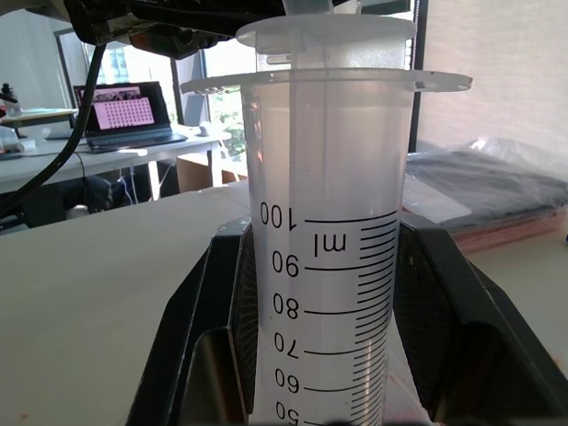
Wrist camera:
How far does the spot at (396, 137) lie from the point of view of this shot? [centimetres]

The camera is 7.3 centimetres from the spot at (396, 137).

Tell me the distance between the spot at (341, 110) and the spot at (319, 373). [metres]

Looks like 0.058 metres.

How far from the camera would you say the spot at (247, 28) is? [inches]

Around 2.9 inches.

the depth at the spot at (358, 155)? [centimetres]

Estimated at 7.0 centimetres.

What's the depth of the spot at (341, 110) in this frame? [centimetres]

That's 6.7 centimetres.

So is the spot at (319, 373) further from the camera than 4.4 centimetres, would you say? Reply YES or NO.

YES

